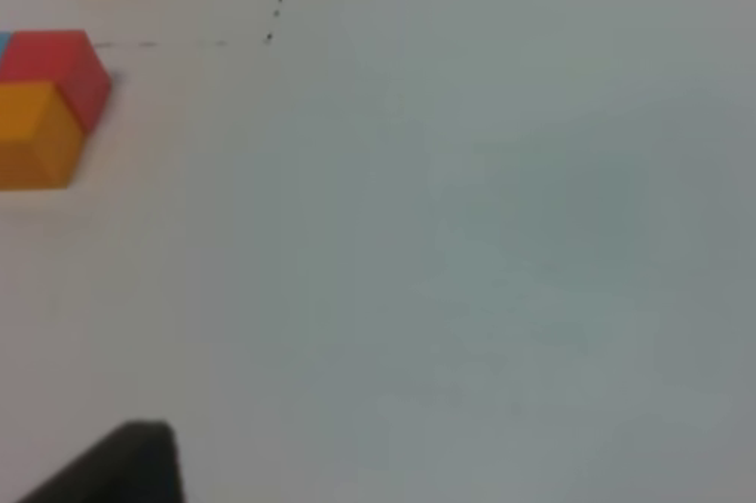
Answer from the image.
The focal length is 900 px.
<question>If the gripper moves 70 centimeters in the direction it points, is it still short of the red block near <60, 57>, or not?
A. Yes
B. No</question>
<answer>B</answer>
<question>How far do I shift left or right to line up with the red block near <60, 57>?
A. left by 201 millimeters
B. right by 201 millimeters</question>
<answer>A</answer>
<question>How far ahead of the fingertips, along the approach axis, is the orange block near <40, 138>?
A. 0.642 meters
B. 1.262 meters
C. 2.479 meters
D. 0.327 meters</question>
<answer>D</answer>
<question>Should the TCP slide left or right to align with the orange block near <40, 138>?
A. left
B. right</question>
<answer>A</answer>
